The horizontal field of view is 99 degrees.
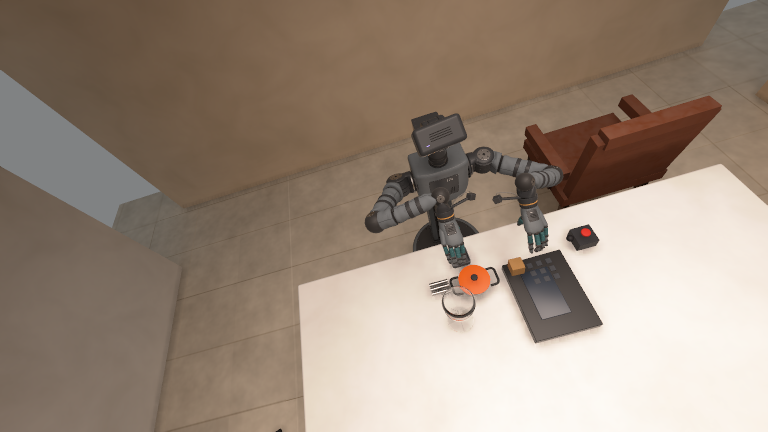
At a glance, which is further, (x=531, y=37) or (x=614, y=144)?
(x=531, y=37)

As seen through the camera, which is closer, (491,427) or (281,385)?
(491,427)

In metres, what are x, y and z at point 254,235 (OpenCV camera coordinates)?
(-1.093, 0.165, 2.769)

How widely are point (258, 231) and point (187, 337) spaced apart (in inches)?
36.46

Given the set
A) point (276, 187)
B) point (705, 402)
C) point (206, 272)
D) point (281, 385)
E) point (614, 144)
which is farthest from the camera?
point (276, 187)

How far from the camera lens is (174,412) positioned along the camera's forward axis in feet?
6.972

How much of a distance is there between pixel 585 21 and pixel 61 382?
393.5 cm

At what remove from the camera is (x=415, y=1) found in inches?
81.39

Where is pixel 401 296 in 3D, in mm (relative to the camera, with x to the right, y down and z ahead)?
(75, 347, 1414)

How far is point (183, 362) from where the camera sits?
2297 millimetres

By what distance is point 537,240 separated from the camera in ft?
3.702

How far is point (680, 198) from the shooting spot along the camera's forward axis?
137.2 centimetres

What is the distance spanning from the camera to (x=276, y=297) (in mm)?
2408

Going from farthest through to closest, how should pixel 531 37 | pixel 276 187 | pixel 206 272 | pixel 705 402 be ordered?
1. pixel 276 187
2. pixel 206 272
3. pixel 531 37
4. pixel 705 402

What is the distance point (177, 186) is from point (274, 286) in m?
1.353

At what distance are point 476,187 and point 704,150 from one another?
1.551 metres

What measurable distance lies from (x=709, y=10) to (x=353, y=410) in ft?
12.261

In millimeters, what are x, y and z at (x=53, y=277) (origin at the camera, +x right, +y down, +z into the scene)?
(-1796, 334, 1784)

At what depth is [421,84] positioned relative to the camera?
2.559m

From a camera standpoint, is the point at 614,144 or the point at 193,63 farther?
the point at 193,63

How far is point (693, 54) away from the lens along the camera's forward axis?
108.69 inches

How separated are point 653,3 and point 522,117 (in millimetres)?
1133

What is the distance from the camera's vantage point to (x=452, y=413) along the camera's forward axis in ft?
3.766
